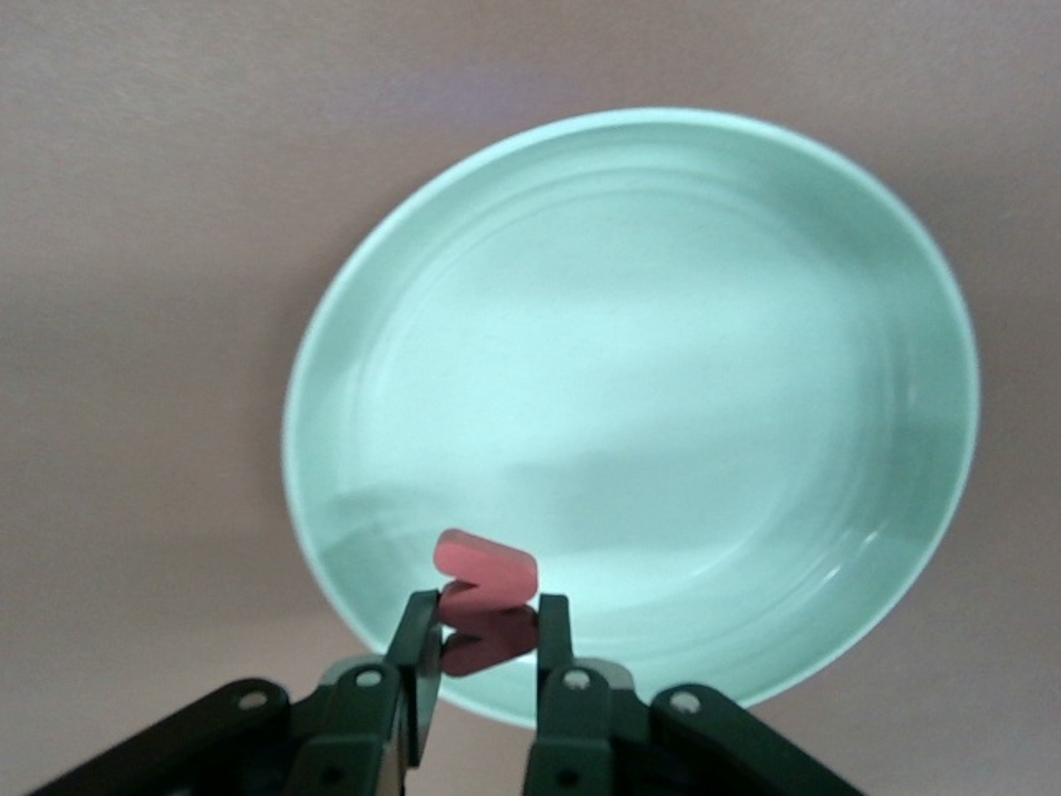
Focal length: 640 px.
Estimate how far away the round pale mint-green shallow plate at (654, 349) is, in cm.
18.0
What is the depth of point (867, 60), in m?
0.171
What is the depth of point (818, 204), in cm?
16.6
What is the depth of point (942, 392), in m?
0.184
